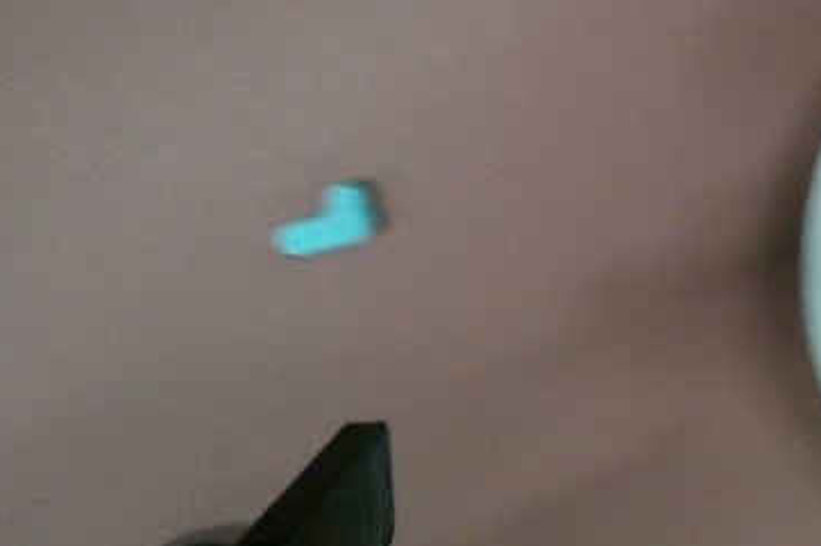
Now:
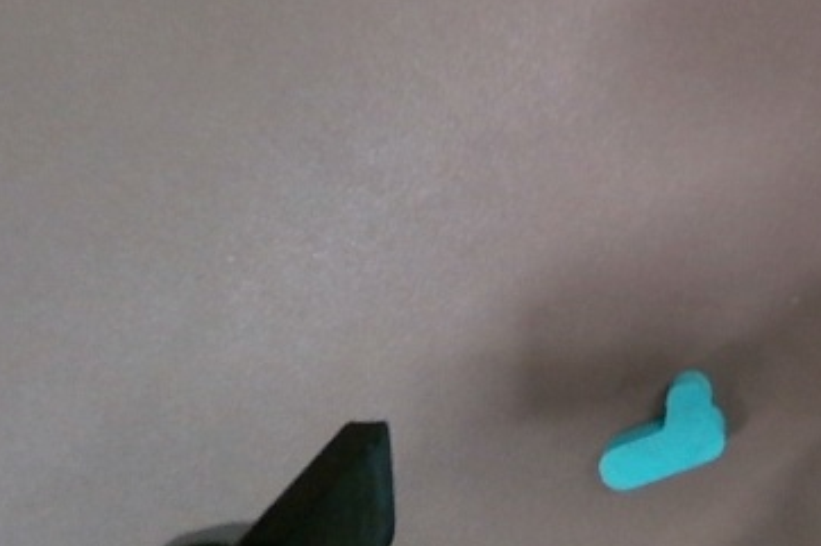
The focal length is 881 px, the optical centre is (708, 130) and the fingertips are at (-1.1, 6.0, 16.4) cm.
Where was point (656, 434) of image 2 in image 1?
[317, 220]
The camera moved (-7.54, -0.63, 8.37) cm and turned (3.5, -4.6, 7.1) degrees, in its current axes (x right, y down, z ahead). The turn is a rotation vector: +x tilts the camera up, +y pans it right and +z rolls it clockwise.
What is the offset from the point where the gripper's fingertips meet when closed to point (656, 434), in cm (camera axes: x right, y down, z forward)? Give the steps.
Match in image 1: (317, 220)
Lens distortion: small
Without the rotation = (317, 220) rotated by (-3.5, 4.6, -7.1) degrees = (412, 314)
Shift in x = 412 − 656 = -244 px
Pixels from centre = 412 − 708 = -296 px
Depth = (focal length × move right − pixels from centre × move ahead) / shift = (881 × (-7.54) − (-296) × 8.37) / (-244) = (-6642.74 − (-2477.52)) / (-244) = -4165.22 / (-244) = 17.1 cm
Right of the camera = (x − centre x) × depth / focal length = (656 − 708) × 17.1 / 881 = -1.0 cm
Down from the camera = (y − centre y) × depth / focal length = (434 − 130) × 17.1 / 881 = 5.9 cm
From the fingertips = (right, down, depth) − fingertips = (-1.0, 5.9, 17.1) − (-1.1, 6.0, 16.4) = (0.1, -0.1, 0.7) cm
Would the fingertips close on that exact spot? maybe
